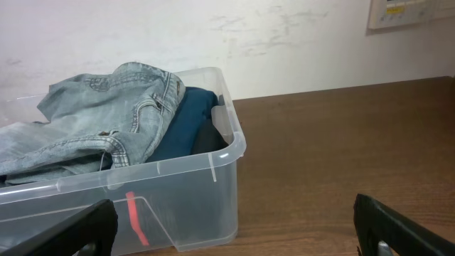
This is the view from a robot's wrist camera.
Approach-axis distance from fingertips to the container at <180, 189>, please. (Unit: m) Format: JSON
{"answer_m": 0.092}
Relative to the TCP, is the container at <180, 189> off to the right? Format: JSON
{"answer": false}
